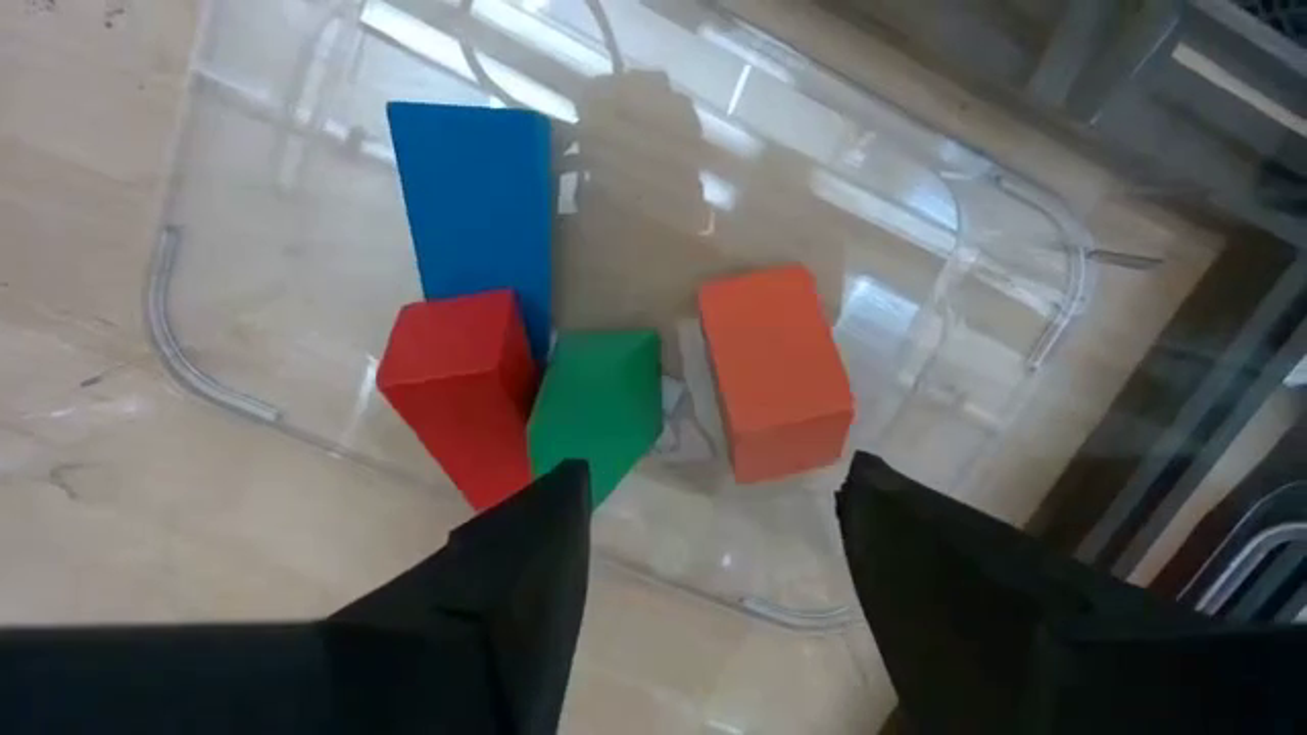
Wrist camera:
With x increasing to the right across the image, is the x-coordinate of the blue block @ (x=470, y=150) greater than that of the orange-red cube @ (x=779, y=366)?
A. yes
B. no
B.
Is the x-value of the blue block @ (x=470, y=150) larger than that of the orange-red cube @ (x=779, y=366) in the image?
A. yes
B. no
B.
